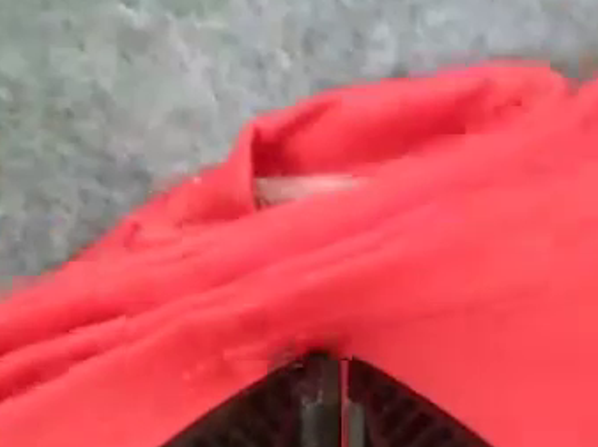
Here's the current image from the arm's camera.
farther from viewpoint pixel (260,430) vs pixel (519,52)	Pixel (519,52)
pixel (68,333) depth from viewpoint	0.143 metres
lens-to-pixel (57,409) distance	0.145 metres
camera-to-pixel (50,145) distance	0.147 metres
pixel (163,225) depth	0.139 metres
